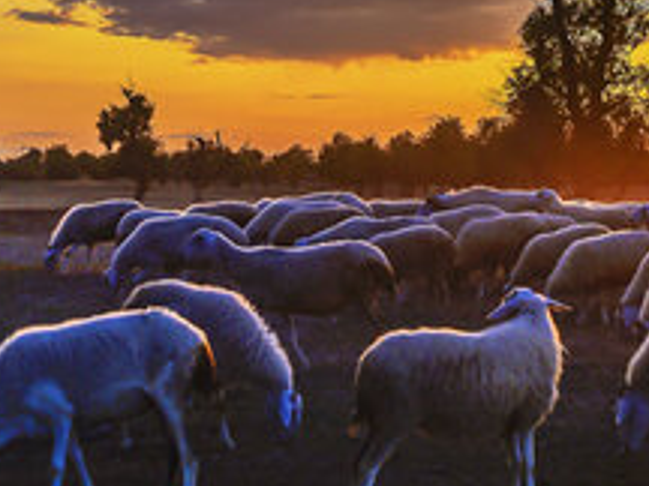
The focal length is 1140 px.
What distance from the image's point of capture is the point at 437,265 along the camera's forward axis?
70.4 feet

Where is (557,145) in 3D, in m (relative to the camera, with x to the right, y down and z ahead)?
(9.73, -4.06, 46.48)

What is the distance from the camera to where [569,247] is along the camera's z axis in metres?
18.9

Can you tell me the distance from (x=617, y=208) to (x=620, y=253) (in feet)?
26.8

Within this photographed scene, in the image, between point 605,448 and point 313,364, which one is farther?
point 313,364

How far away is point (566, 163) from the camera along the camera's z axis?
46050mm

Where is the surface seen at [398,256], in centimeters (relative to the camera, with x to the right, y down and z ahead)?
(140, 25, 2110)

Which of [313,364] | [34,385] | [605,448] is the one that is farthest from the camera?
[313,364]

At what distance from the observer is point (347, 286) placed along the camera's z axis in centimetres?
1595

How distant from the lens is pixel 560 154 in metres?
46.1

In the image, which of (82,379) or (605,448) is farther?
(605,448)

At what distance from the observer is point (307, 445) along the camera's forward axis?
37.8 ft

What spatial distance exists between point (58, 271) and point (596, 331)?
54.1 feet

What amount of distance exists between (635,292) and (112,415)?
9276 millimetres

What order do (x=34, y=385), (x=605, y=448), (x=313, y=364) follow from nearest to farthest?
(x=34, y=385) < (x=605, y=448) < (x=313, y=364)

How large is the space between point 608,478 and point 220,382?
3.65 metres

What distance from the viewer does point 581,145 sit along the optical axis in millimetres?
45432

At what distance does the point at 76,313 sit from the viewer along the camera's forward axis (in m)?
21.5

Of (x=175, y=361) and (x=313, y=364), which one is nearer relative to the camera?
(x=175, y=361)

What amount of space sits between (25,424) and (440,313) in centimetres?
1257

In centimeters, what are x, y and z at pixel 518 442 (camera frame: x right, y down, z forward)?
(159, 162, 923)

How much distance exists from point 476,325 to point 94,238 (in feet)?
41.1

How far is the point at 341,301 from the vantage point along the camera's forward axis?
15938 millimetres
